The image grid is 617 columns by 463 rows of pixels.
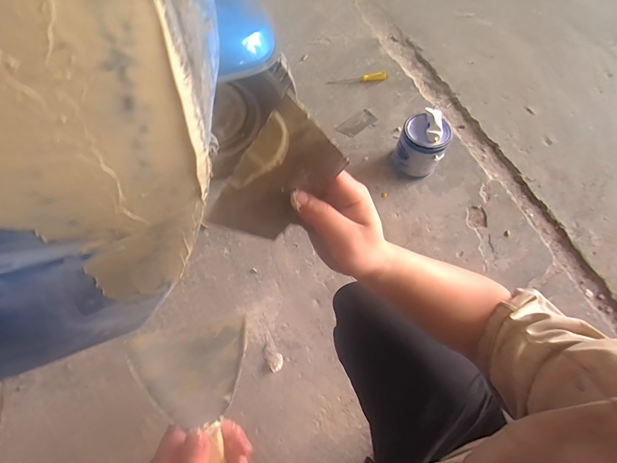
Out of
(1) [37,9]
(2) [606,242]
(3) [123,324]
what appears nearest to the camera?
(1) [37,9]

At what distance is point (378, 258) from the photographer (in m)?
0.31

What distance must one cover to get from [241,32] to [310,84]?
2.565 ft

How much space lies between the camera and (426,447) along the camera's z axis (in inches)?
19.87

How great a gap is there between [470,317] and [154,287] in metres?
0.40

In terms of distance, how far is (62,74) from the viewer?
0.17 meters

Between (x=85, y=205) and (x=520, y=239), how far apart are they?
1224mm

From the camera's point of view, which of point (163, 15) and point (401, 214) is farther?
point (401, 214)

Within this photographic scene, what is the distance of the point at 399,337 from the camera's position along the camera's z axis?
21.01 inches

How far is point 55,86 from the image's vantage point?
0.17 metres

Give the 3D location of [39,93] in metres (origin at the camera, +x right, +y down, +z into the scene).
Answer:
(-0.138, -0.071, 0.166)

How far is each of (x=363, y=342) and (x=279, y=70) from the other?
679mm

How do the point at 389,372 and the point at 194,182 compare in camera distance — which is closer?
the point at 194,182

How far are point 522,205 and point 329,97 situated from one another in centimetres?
82.8

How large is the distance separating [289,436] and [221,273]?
487mm

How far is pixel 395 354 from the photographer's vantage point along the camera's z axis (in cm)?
54.2

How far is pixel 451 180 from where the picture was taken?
1.16 meters

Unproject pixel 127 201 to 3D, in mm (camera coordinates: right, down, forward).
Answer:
(-148, -24, 264)

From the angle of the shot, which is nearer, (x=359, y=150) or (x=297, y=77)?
(x=359, y=150)

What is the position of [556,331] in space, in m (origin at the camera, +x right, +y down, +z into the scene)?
(0.260, 0.105, 0.339)

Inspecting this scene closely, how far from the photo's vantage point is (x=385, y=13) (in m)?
1.66

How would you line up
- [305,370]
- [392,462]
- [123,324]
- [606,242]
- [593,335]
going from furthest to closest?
1. [606,242]
2. [305,370]
3. [392,462]
4. [123,324]
5. [593,335]

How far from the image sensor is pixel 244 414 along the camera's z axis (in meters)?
0.84
